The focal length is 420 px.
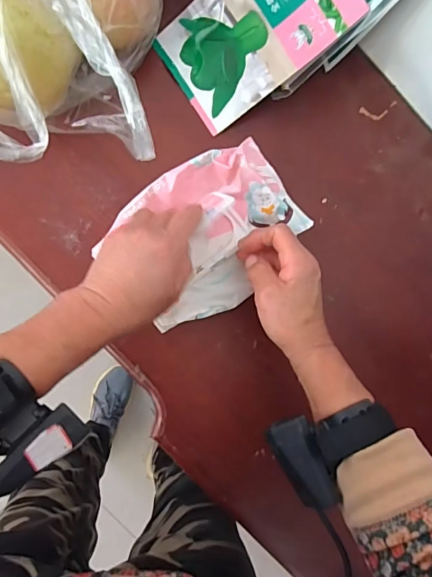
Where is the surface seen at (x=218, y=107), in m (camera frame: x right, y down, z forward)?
(0.002, -0.190, 0.442)

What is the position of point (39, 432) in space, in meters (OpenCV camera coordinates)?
(-0.123, 0.100, 0.288)

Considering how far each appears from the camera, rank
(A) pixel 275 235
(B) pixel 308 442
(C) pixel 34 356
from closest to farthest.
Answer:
1. (C) pixel 34 356
2. (B) pixel 308 442
3. (A) pixel 275 235

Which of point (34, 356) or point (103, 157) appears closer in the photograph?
point (34, 356)

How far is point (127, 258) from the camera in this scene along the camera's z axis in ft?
1.092

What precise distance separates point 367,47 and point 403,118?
0.286 ft

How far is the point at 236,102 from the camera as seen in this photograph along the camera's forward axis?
1.428 feet

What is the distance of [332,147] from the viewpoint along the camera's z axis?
1.550 ft

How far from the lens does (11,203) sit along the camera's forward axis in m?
0.414

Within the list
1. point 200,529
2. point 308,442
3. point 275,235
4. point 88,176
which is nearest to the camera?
point 308,442

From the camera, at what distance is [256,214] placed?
1.449 ft

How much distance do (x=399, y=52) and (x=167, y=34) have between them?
0.245 meters

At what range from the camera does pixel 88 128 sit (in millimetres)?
393

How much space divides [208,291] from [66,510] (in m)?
0.375

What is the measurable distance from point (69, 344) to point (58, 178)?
0.674 feet

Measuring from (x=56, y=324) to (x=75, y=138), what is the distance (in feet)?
0.696

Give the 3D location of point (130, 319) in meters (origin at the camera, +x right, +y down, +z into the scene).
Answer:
(-0.067, 0.025, 0.328)

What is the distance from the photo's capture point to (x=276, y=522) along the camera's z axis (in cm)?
44.4

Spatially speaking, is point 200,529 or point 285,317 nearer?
point 285,317

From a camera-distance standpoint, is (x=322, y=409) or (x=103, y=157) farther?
(x=103, y=157)

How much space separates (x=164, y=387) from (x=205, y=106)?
0.298 meters

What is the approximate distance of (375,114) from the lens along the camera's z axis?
47.8cm

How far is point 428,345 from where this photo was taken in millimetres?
484
